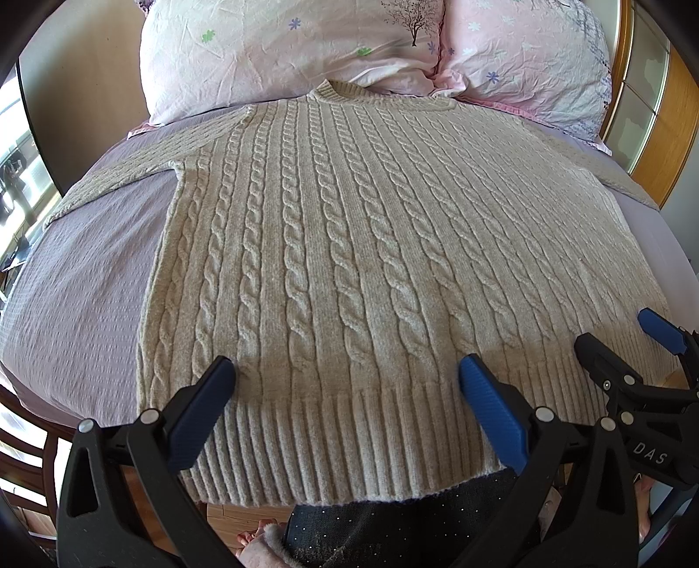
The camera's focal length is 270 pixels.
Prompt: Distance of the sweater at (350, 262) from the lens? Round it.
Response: approx. 5 inches

